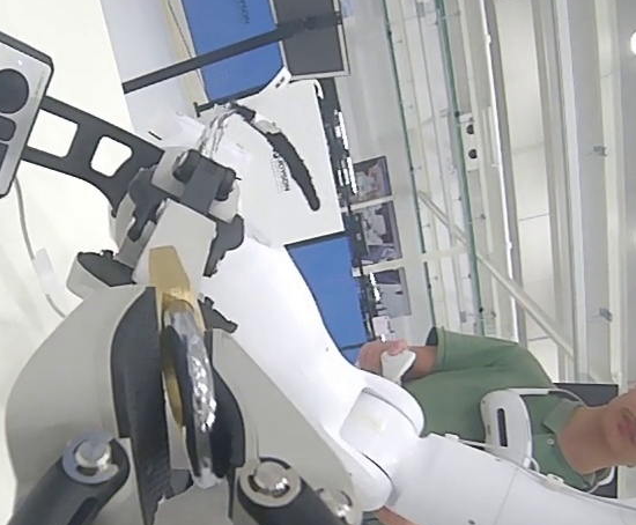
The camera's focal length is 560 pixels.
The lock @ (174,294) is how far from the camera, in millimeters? The camera is 127 millimeters from the lock @ (174,294).
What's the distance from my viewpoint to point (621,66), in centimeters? Close to 447.8 centimeters.
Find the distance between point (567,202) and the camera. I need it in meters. 4.822 meters, roughly.
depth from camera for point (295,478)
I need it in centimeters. The depth is 8.9 centimeters.
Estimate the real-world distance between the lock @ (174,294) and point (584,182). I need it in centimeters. Close to 504.5 centimeters.
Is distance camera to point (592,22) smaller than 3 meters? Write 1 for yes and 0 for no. 0
